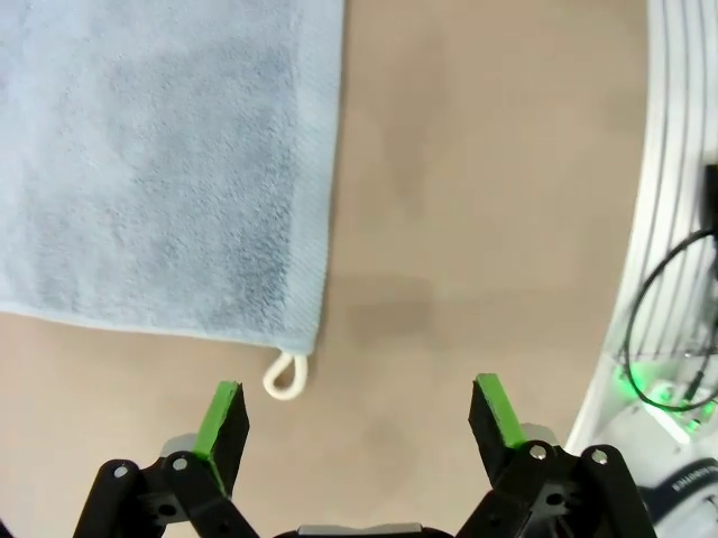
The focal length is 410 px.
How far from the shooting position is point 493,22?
0.147 m

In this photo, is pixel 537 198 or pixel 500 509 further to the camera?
pixel 537 198

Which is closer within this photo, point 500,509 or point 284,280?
point 500,509

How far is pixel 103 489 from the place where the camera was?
7.7 centimetres

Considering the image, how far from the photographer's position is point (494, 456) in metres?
0.107

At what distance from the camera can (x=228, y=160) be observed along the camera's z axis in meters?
0.170

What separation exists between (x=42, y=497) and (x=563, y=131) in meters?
0.510

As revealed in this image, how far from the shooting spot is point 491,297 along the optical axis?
0.191 meters

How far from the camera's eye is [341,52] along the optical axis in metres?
0.154

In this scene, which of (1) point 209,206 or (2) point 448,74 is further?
(1) point 209,206

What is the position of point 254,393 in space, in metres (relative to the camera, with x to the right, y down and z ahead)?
(-0.056, 0.064, 0.212)

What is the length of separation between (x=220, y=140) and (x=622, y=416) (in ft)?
1.531

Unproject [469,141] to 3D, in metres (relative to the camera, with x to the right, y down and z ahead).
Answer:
(0.049, -0.059, 0.166)

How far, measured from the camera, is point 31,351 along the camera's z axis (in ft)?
0.681

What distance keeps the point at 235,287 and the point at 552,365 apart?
0.173 m

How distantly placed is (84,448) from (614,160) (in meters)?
0.385

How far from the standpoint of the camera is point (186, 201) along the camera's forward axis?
176mm
